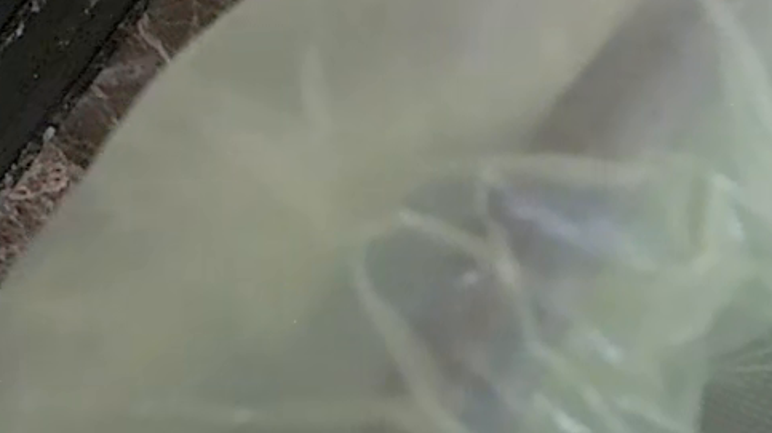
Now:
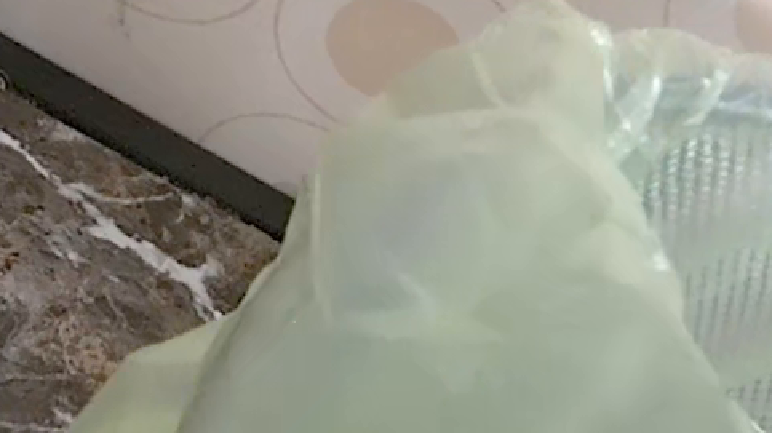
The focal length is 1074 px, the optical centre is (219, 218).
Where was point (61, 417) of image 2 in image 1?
hidden
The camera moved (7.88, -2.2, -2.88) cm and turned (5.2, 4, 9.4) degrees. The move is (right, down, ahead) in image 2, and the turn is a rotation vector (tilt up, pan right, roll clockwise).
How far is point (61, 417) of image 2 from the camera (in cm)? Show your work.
Same point in image 1: hidden, so can't triangulate
Depth ≈ 43.6 cm
